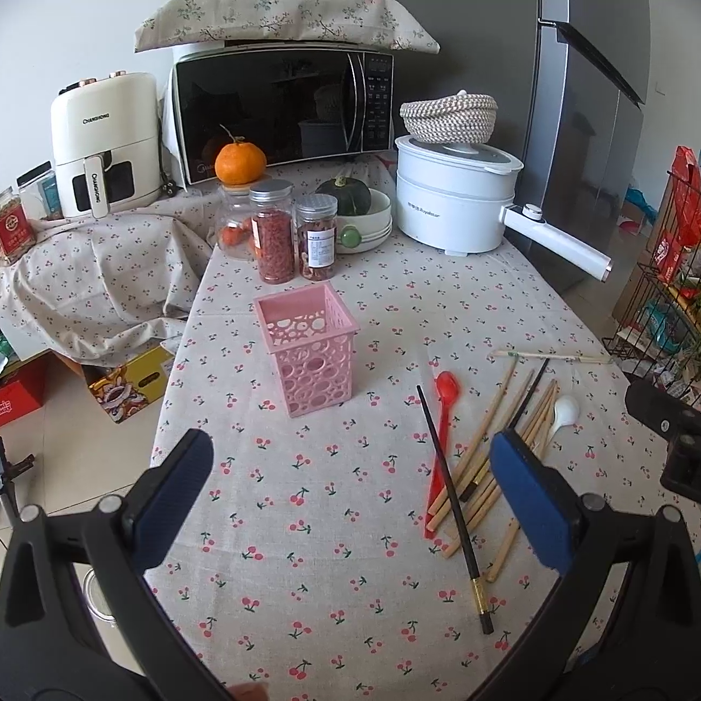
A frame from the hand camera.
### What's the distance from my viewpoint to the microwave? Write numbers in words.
Twenty inches

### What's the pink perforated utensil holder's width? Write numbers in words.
Three inches

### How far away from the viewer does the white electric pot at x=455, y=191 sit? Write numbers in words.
Eighteen inches

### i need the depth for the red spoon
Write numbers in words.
Fourteen inches

